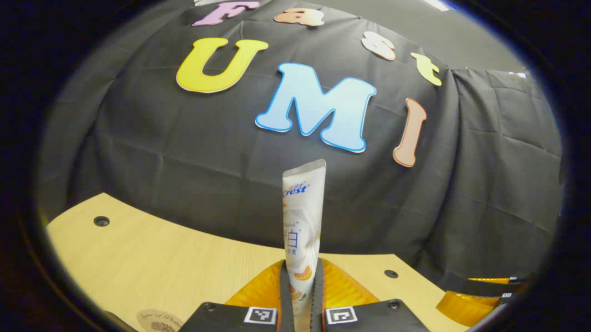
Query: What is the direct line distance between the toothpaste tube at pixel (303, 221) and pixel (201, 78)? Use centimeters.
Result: Approx. 78.6 cm
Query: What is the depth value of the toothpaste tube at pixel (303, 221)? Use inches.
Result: Approx. 4.0 in
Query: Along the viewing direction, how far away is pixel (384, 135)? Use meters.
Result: Approx. 0.680 m
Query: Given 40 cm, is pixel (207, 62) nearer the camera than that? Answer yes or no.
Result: No
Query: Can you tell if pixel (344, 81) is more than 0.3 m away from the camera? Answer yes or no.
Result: Yes
